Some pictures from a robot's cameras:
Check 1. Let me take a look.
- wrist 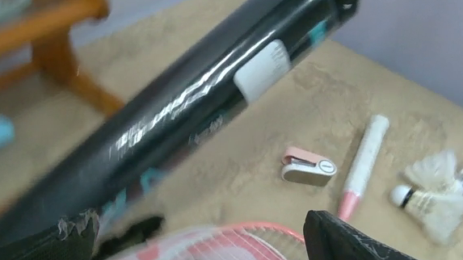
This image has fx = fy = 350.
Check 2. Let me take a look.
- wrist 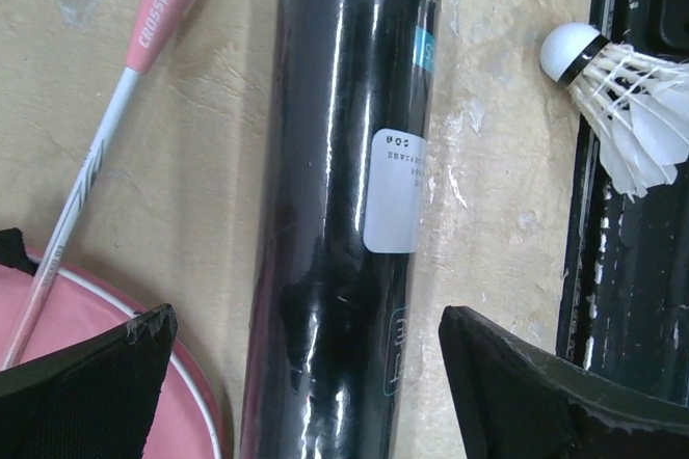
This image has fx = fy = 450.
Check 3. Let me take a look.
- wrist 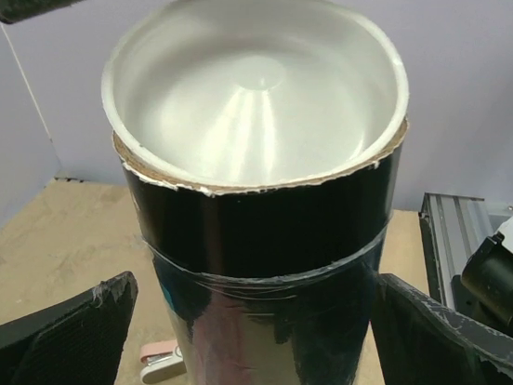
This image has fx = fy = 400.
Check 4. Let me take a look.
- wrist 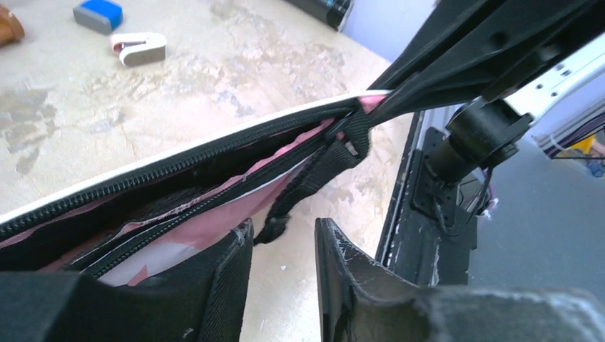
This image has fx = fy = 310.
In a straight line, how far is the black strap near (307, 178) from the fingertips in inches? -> 0.9 inches
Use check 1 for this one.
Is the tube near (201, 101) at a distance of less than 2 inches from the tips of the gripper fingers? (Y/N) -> N
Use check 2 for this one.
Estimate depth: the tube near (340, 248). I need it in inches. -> 6.4 inches
